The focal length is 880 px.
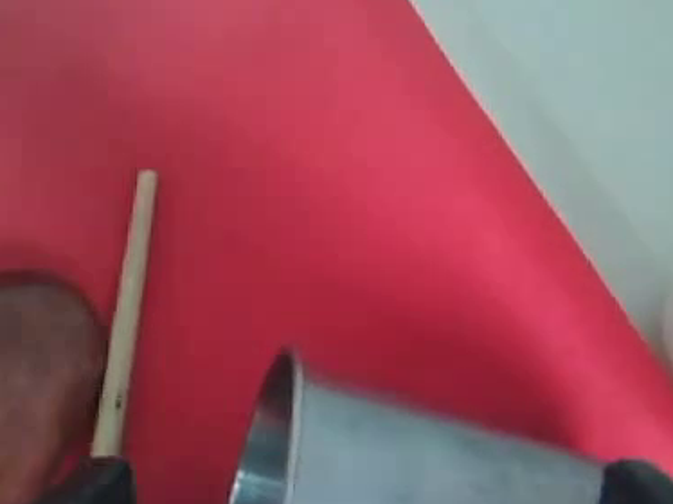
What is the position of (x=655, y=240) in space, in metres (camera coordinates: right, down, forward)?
(0.091, -0.003, 0.252)

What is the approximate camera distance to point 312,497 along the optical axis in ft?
0.45

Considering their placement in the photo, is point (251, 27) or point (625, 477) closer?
point (625, 477)

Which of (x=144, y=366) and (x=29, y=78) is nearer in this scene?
(x=144, y=366)

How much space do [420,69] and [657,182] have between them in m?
0.08

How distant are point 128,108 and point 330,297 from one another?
0.08 m

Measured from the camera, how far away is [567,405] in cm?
21.2

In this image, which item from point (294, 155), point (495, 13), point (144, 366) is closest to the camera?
point (144, 366)

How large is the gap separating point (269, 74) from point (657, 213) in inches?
4.68

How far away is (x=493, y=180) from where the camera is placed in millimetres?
240

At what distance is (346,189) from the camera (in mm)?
236

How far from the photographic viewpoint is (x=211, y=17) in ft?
0.84

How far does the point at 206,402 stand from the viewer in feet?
0.68

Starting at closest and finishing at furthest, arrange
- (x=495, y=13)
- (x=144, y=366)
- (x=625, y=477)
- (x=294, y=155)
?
(x=625, y=477) → (x=144, y=366) → (x=294, y=155) → (x=495, y=13)

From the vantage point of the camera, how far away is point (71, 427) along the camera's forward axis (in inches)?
7.72

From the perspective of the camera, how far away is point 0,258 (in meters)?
0.22

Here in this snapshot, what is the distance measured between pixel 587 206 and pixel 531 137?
0.089 ft

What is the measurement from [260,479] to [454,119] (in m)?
0.12

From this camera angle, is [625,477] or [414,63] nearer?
[625,477]

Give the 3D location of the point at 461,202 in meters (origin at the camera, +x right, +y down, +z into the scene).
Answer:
(0.033, -0.013, 0.236)

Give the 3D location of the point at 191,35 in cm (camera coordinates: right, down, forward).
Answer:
(-4.0, -6.1, 25.2)

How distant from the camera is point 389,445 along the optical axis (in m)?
0.15
